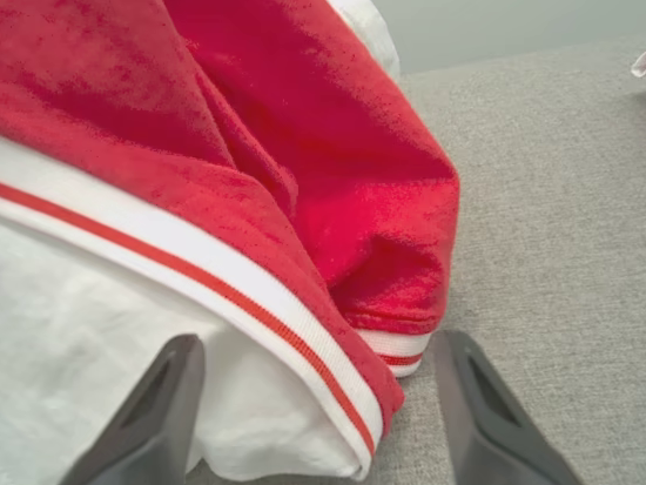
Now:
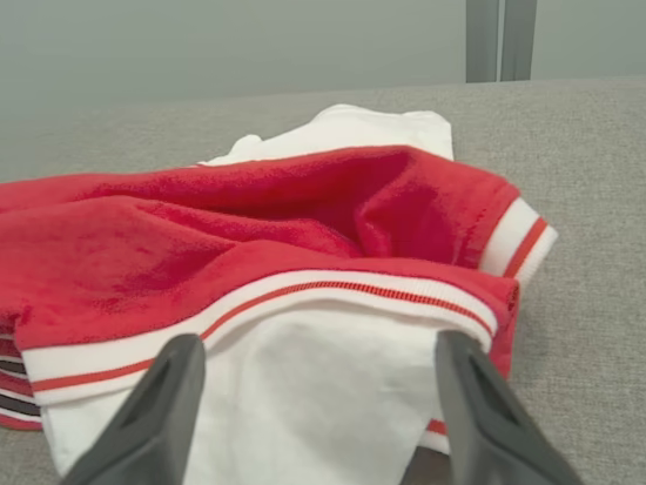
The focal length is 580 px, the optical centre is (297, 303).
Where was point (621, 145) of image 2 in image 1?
hidden
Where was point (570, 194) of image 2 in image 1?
hidden
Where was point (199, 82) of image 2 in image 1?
hidden
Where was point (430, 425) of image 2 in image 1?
hidden
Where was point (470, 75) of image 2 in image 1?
hidden
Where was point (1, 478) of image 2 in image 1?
out of view
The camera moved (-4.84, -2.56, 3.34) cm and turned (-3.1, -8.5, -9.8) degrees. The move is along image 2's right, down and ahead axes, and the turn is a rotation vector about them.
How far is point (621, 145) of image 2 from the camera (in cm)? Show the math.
Same point in image 1: hidden, so can't triangulate
Estimated depth ~ 29.7 cm
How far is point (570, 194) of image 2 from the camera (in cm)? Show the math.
Same point in image 1: hidden, so can't triangulate
Estimated depth ~ 26.8 cm
